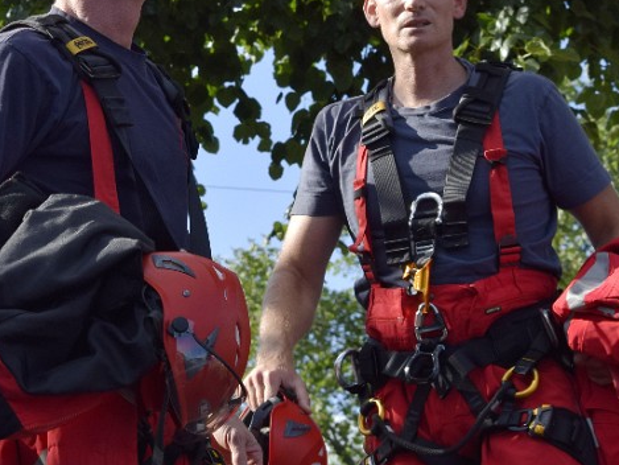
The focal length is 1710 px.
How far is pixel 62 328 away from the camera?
3.22 m

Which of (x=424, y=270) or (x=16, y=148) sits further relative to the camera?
(x=424, y=270)

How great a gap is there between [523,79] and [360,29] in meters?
5.57

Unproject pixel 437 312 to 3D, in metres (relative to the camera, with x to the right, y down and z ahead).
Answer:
(0.34, 0.21, 4.57)

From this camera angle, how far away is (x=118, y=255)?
10.7 ft

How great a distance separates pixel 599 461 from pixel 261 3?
238 inches

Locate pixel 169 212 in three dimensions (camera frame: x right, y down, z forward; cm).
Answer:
(-31, -5, 380)

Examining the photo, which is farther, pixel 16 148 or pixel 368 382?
pixel 368 382

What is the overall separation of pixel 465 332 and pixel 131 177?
1201 mm

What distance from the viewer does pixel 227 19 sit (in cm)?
1006

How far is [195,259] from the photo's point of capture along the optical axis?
346 cm

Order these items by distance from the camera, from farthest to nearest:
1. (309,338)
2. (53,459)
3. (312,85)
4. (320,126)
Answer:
(309,338), (312,85), (320,126), (53,459)

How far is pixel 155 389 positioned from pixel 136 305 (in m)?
0.21

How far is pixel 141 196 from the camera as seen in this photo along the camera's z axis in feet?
12.4

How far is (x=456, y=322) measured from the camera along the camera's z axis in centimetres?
458

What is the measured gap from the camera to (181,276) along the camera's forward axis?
3.34 m

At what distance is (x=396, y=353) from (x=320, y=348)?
30.9 metres

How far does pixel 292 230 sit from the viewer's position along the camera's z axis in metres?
5.14

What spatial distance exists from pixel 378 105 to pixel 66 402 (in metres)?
1.93

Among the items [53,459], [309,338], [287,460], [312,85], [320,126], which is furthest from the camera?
[309,338]

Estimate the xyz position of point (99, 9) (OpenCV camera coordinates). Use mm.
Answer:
(-493, -523, 3997)

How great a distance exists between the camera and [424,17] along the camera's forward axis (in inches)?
193

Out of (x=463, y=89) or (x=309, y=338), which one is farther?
(x=309, y=338)
